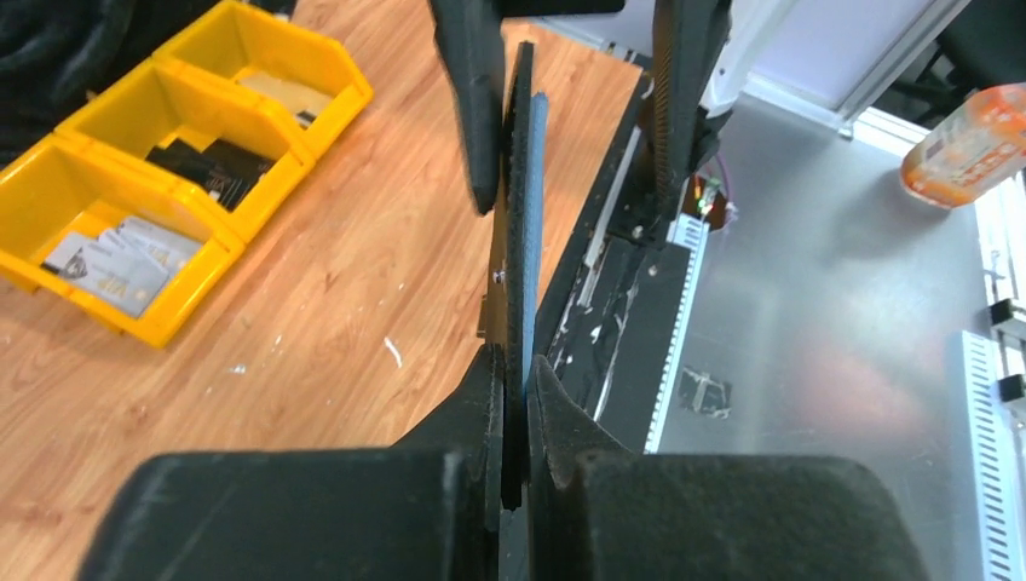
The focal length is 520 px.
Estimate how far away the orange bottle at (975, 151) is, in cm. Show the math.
Physical size: about 10.9 cm
Edge pixels: (951, 114), (996, 184)
Size in the image = sqrt((996 - 951)^2 + (184 - 114)^2) = 83 px
Distance from the camera = focal length * physical size / size in the image = 520 * 10.9 / 83 = 68.3 cm
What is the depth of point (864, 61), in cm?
73.4
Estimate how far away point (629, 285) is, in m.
0.58
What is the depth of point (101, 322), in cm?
46.4
